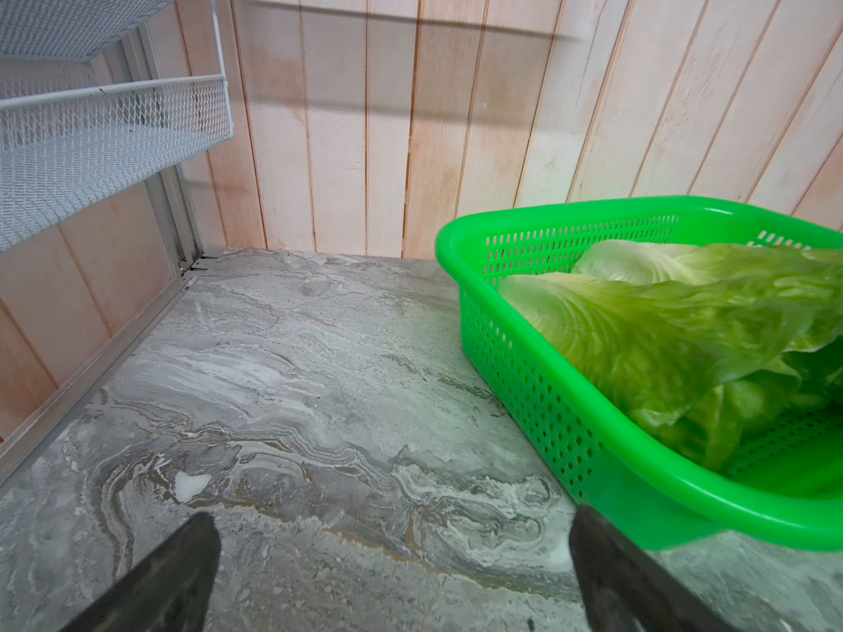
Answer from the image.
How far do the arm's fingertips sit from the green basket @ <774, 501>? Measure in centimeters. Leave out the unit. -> 12.9
